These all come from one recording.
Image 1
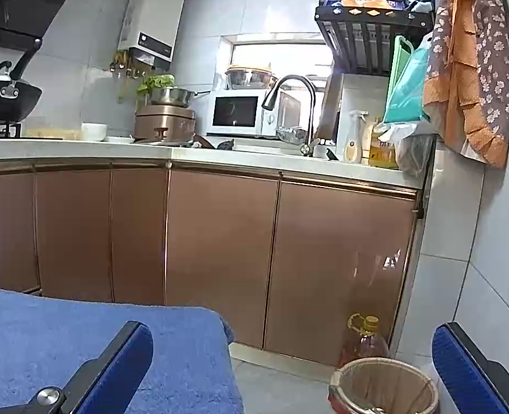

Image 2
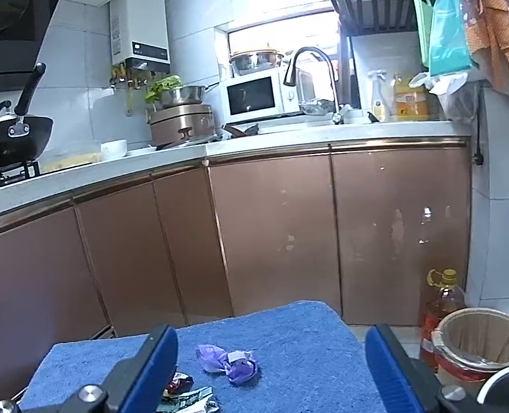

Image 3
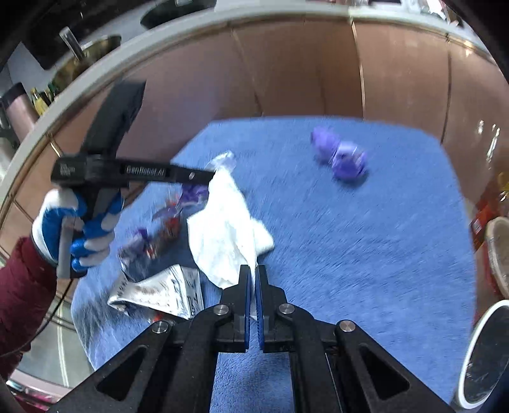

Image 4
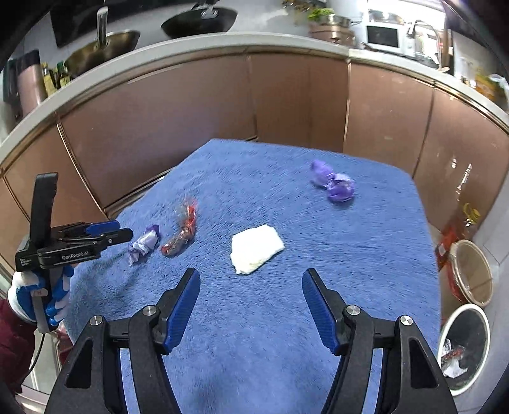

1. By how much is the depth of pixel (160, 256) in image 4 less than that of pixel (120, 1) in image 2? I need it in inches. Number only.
40.3
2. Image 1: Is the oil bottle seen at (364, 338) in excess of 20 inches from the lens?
Yep.
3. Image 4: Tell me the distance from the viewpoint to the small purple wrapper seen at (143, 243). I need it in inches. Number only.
10.8
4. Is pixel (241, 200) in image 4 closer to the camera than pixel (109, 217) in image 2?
Yep.
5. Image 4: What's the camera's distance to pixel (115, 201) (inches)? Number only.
19.0
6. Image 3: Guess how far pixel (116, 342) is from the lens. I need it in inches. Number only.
7.4
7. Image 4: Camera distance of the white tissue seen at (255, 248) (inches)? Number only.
10.1
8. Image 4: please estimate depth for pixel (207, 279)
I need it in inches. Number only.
9.7
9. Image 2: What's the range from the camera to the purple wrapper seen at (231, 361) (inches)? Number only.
16.7
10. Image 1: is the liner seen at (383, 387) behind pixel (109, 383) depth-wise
Yep.
